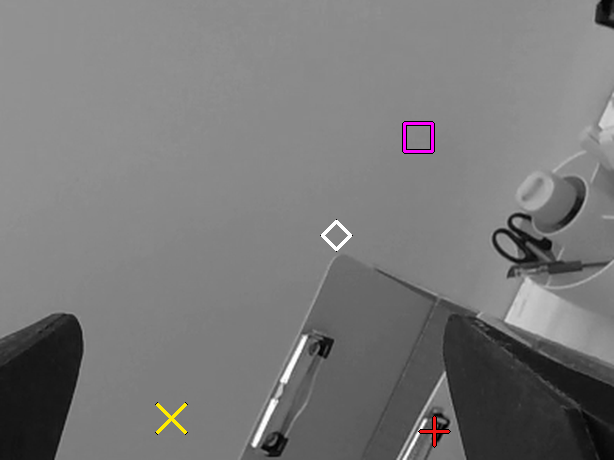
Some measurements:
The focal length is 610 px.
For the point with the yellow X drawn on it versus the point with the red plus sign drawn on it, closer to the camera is the point with the red plus sign drawn on it.
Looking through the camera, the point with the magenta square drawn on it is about 68 cm away.
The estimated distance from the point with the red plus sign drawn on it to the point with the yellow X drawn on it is 36 cm.
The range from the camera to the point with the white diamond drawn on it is 66 cm.
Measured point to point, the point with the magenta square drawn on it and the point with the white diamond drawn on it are 14 cm apart.
